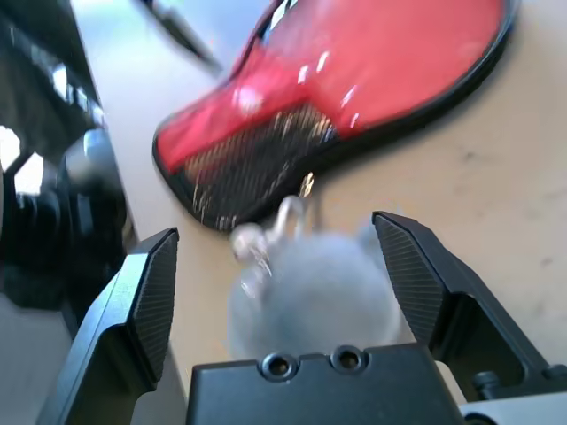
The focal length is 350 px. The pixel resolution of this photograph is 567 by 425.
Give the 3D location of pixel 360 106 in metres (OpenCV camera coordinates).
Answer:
(0.057, -0.073, 0.242)

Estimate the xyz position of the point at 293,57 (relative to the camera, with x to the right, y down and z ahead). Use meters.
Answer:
(0.012, -0.123, 0.274)

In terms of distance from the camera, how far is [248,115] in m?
0.271

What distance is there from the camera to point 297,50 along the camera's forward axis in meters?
0.276

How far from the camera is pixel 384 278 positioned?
8.74 inches

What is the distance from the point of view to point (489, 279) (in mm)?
205

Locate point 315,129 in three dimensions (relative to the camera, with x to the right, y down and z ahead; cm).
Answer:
(2.7, -5.9, 25.0)

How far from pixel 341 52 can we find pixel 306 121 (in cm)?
6.1

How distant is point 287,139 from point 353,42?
8.9 cm

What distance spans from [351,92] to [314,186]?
0.072 meters

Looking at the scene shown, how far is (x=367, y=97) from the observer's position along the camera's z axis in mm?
242

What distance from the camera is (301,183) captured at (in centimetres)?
25.5

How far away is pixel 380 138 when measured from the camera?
0.241 meters

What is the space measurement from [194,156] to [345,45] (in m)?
0.144

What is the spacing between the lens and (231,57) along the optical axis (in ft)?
1.147

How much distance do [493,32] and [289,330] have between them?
0.776 ft

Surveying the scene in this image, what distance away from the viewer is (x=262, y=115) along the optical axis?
26.8 cm

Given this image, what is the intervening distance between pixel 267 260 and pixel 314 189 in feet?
0.208
